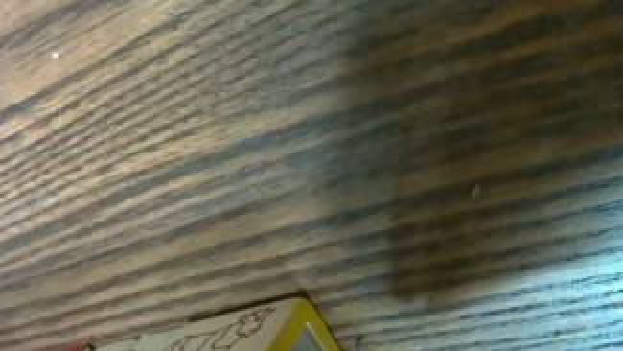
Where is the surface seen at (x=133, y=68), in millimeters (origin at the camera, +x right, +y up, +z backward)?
(-28, 17, -104)

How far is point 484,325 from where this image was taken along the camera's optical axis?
101mm

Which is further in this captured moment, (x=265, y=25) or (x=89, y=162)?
(x=89, y=162)

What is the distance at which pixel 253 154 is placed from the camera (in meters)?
0.10

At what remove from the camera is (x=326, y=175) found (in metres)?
0.10

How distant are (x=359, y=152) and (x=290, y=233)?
2.1 centimetres

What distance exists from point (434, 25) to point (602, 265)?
0.141 ft

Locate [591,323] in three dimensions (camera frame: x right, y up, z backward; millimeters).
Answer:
(44, -23, -93)

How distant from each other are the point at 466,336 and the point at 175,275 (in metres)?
0.06

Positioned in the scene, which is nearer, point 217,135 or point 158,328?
point 217,135

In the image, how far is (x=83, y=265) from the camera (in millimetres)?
133

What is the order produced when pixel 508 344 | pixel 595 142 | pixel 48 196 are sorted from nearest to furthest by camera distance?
pixel 595 142 < pixel 508 344 < pixel 48 196

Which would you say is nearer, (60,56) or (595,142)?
(595,142)

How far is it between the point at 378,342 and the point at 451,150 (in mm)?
42

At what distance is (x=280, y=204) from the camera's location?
10.5 centimetres

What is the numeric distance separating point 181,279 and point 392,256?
4.5 cm

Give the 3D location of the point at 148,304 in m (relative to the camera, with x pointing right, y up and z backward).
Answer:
(-0.032, -0.026, -0.131)

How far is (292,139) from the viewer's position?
98 mm

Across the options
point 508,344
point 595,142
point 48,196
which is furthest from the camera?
point 48,196

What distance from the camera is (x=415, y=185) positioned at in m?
0.09

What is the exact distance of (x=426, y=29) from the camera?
81 mm

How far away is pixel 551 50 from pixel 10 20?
8.6 centimetres

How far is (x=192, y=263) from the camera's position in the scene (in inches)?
4.75
